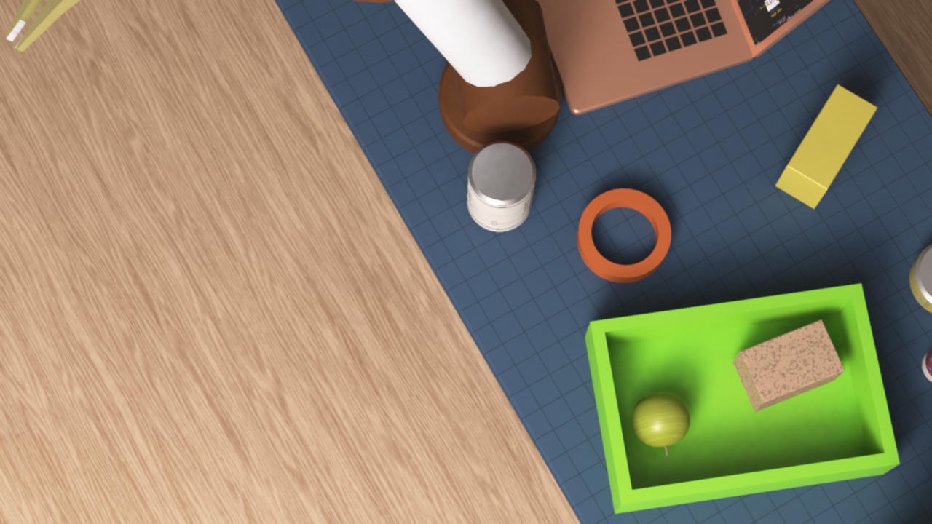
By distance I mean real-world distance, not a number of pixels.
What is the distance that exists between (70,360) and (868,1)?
4.534ft

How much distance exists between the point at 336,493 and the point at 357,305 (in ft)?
0.953

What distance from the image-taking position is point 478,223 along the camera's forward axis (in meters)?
2.022

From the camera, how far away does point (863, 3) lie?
112.97 inches

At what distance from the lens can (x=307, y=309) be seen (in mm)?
2724

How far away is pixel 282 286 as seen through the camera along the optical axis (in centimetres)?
273.3

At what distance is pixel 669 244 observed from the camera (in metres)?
2.004

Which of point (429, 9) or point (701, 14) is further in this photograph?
point (701, 14)

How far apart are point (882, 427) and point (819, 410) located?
9.4 centimetres

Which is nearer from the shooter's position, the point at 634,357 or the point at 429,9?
the point at 429,9

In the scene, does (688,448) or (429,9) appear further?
(688,448)

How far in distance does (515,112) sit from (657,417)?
36.4 centimetres

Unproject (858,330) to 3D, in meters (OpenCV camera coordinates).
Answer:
(0.425, 0.074, 1.930)

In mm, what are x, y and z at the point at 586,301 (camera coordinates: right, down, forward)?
(136, 45, 2010)

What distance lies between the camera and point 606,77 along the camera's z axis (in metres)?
2.069

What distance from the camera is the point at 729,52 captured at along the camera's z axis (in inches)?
81.86

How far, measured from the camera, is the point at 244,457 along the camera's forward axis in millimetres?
2663

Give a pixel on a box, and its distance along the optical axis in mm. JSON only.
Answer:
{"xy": [826, 146], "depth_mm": 1984}
